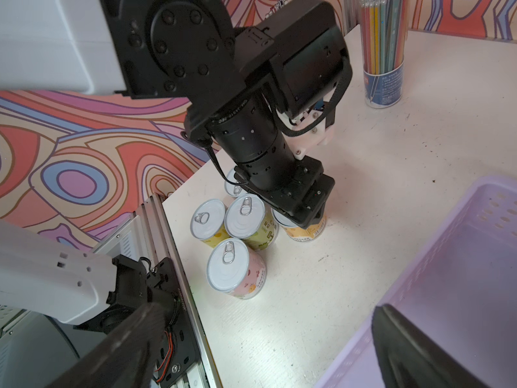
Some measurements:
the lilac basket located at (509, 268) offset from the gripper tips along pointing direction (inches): 5.0
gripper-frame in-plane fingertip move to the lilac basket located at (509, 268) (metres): right: 0.271, then down: 0.094
